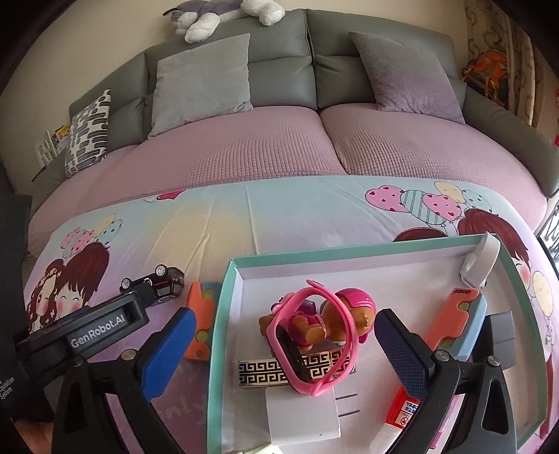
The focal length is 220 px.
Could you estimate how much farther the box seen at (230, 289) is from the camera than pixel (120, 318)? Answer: 7.9 cm
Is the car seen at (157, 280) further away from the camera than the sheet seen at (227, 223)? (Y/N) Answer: N
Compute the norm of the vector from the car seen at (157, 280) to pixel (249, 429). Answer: 14.9 cm
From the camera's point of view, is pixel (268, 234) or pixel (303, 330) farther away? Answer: Pixel (268, 234)
